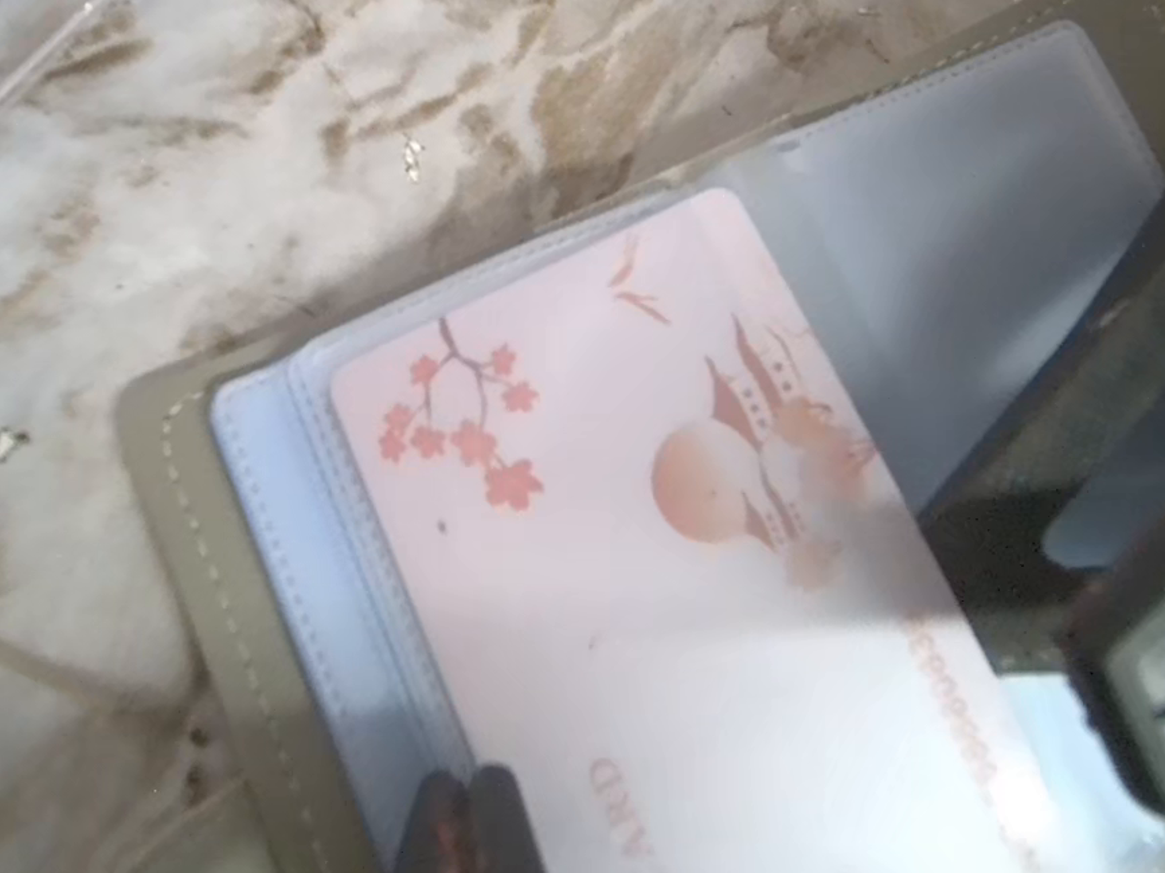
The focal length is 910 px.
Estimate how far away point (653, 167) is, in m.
0.143
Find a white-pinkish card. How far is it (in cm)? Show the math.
Pixel: (700, 639)
Opposite edges: (511, 765), (931, 557)
Size in pixels = sqrt((931 - 511)^2 + (765 - 557)^2) = 469 px
Real size: about 5.0 cm
Depth = focal length * real size / size in pixels = 910 * 5.0 / 469 = 9.7 cm
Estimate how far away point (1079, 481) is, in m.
0.098
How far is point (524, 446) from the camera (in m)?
0.102
